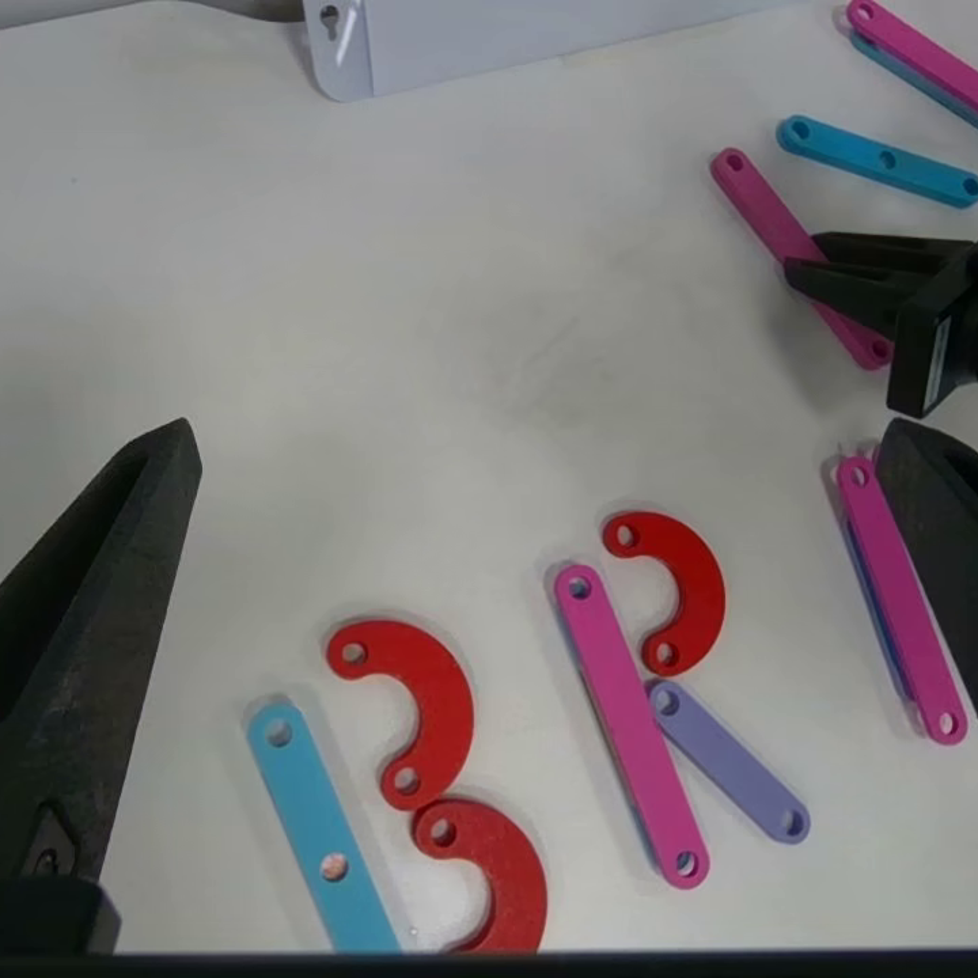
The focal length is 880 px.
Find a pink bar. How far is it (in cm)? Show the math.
Position in the image: (599, 643)
Edges: (570, 566), (692, 888)
Size in the image = sqrt((692 - 570)^2 + (888 - 566)^2) = 344 px
True size ≈ 13.0 cm
Depth = focal length * true size / size in the image = 880 * 13.0 / 344 = 33.3 cm
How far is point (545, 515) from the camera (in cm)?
36.3
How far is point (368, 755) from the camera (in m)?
0.325
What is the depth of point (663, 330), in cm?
39.7
